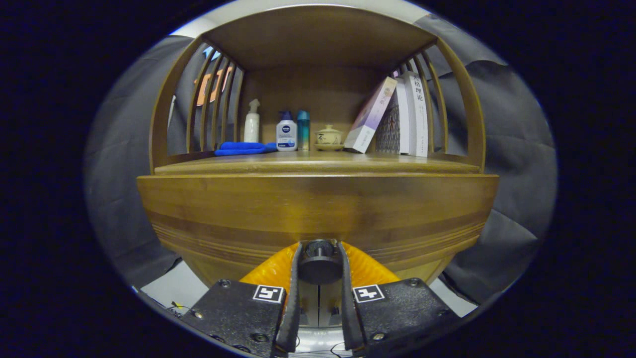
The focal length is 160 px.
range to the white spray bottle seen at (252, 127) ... 41.9cm
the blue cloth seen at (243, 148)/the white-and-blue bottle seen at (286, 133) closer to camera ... the blue cloth
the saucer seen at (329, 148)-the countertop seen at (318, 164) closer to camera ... the countertop
